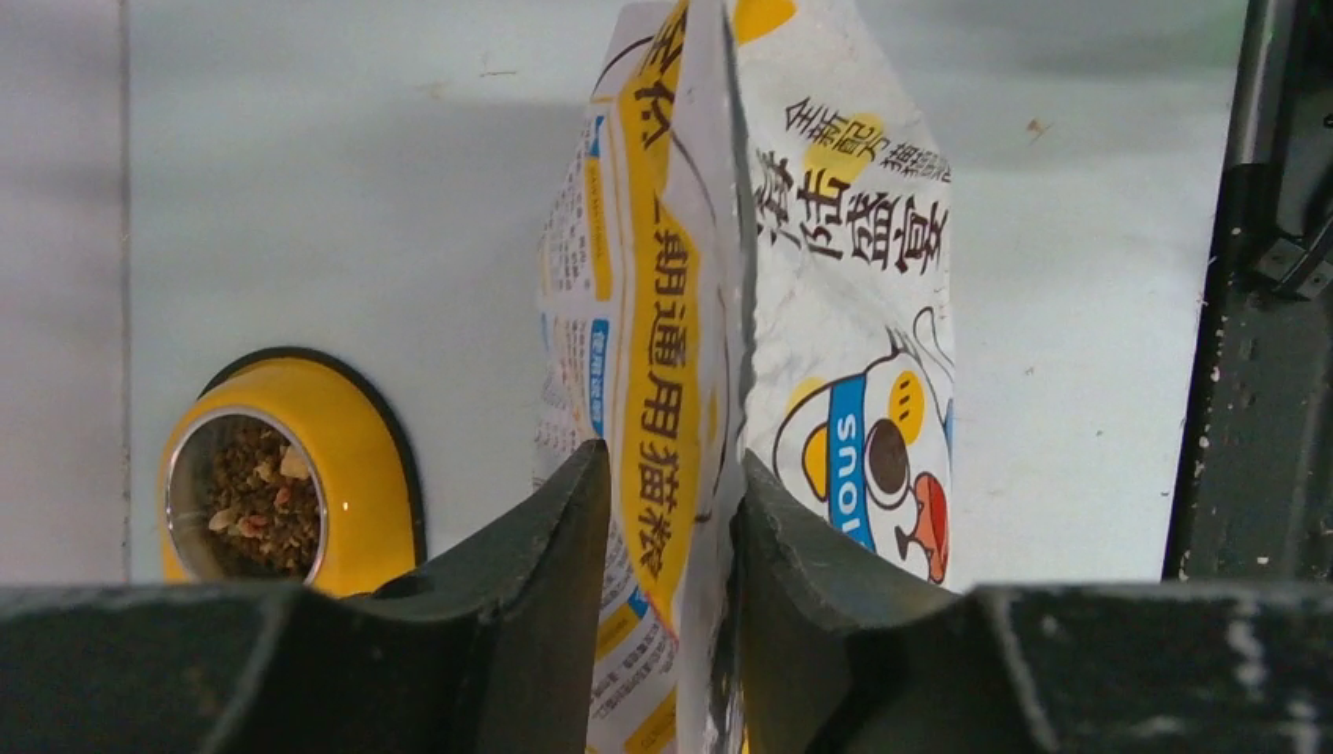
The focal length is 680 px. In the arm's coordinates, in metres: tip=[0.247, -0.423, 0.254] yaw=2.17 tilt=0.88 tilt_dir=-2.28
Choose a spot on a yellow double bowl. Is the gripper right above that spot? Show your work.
Yellow double bowl: pixel (293, 388)
Spot straight below the gripper: (666, 455)
Gap right in the picture ≈ -0.324 m
Gap up in the picture ≈ -0.001 m
Picture right, in the arm's axes = (cos(yaw), sin(yaw)) = (cos(2.17), sin(2.17)) = (-0.564, 0.826)
Picture up, in the arm's axes = (-sin(yaw), cos(yaw)) = (-0.826, -0.564)
Move = gap right × picture right + gap up × picture up = -0.324 × (-0.564, 0.826) + (-0.001) × (-0.826, -0.564) = (0.184, -0.267) m
Goal = tip + move = (0.247, -0.423) + (0.184, -0.267) = (0.431, -0.690) m
Distance to move = √(0.184² + (-0.267)²) = 0.324 m
Lined up (within 0.02 m)? 0.324 ≥ 0.02, so no
